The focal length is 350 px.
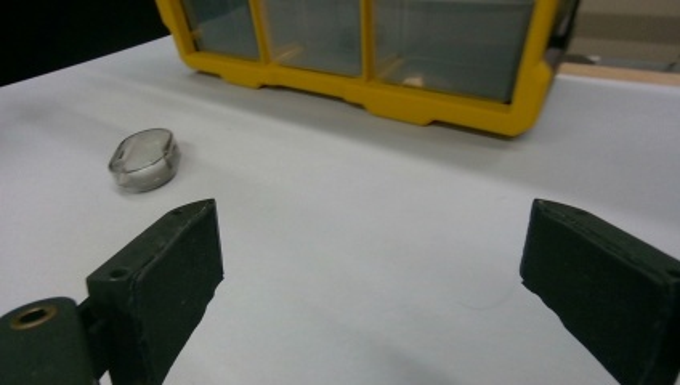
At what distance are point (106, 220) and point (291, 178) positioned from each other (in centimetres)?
11.9

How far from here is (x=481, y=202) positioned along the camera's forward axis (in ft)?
0.671

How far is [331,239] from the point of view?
0.192 m

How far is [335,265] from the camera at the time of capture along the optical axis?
177 millimetres

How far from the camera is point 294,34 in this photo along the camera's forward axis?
32.1 cm

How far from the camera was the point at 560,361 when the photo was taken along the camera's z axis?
0.432 feet

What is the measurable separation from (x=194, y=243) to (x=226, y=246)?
0.120 m

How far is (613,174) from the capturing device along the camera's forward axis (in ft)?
0.701

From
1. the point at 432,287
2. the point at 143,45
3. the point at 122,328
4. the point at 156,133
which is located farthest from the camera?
the point at 143,45

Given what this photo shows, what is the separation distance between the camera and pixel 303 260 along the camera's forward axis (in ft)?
0.594

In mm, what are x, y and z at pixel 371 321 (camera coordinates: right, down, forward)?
(14, 56, 151)

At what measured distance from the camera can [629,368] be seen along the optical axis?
6.6cm

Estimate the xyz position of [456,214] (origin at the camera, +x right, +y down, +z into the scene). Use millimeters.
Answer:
(66, 13, 198)

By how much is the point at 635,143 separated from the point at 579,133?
33 millimetres

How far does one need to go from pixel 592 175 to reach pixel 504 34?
0.104 m

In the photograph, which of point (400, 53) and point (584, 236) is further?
point (400, 53)

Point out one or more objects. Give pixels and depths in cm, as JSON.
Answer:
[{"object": "oval case", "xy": [145, 161], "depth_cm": 24.1}]

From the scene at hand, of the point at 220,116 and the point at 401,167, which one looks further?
the point at 220,116
